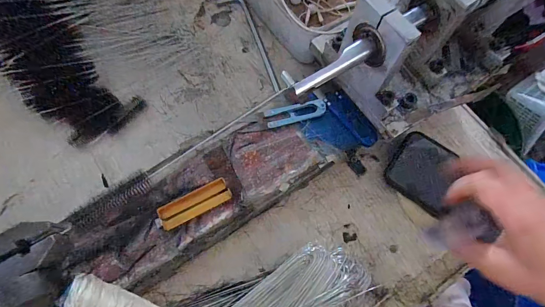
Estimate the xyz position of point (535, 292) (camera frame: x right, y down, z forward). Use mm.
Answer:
(209, 110, 255)

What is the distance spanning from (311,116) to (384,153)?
10.9 cm

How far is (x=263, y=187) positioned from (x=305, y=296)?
4.56 inches

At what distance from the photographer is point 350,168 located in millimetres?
400

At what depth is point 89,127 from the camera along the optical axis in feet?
1.293

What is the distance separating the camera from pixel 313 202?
0.385m

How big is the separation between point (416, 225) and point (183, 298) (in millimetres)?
274

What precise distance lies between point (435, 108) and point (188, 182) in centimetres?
27.8

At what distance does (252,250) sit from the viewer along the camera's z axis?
362mm

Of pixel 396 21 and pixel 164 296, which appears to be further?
pixel 164 296

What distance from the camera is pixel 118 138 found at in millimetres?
399

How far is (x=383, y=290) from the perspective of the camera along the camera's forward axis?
353 mm

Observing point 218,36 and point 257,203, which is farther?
point 218,36

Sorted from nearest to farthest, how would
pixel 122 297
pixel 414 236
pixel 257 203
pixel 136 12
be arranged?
pixel 122 297
pixel 257 203
pixel 414 236
pixel 136 12

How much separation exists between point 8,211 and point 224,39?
339 millimetres

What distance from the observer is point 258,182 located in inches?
13.49

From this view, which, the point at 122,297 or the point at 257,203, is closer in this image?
the point at 122,297

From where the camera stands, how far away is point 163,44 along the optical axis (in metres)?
0.446

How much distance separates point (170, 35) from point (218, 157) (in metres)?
0.215

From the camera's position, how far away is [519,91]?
84.8 cm

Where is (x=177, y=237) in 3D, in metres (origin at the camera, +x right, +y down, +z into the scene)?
(-0.095, 0.083, 0.319)

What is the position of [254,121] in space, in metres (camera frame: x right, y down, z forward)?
(-0.020, -0.037, 0.368)

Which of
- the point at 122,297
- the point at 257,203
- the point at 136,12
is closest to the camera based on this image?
the point at 122,297
